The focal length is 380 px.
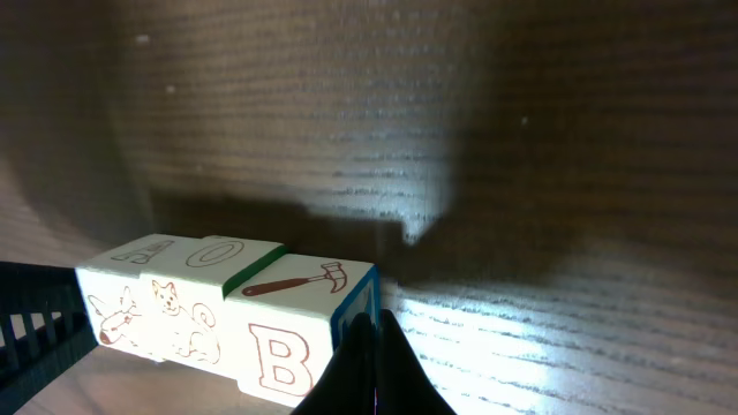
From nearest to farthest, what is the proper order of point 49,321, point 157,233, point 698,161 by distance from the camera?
point 698,161 → point 49,321 → point 157,233

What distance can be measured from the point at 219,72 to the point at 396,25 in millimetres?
55

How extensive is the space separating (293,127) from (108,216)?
0.098 meters

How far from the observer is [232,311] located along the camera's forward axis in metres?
0.092

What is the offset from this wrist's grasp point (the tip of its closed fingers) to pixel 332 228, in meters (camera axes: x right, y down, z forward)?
(-0.009, -0.028, 0.015)

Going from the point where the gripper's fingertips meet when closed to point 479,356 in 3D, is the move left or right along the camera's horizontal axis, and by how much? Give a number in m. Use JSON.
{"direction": "right", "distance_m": 0.031}

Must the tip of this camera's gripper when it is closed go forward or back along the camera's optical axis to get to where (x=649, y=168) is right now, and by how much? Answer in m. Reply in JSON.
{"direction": "back", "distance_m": 0.019}

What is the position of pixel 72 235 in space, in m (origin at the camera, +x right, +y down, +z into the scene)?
(-0.130, 0.013, 0.164)

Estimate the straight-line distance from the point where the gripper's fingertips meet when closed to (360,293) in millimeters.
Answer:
13

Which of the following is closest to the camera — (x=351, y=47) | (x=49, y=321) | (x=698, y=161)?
(x=698, y=161)

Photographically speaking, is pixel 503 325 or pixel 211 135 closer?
pixel 503 325

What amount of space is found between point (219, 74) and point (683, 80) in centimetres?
11.2

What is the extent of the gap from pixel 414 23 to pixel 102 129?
0.121m

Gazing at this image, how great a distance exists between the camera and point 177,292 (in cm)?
9.8

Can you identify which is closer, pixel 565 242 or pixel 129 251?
pixel 565 242

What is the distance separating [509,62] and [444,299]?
0.200ft

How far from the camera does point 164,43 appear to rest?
0.115 metres

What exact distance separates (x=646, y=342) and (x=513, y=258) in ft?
0.113

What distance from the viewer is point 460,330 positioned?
0.337 ft

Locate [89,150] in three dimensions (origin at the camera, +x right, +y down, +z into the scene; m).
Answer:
(-0.107, -0.022, 0.143)

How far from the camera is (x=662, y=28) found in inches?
2.73

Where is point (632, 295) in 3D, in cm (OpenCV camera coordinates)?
(6.0, 2.0, 8.3)

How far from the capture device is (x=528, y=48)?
3.09 inches

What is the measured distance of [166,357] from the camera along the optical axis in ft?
0.355

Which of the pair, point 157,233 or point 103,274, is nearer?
point 103,274

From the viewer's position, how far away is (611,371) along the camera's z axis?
0.090 meters

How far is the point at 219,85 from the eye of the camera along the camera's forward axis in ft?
0.366
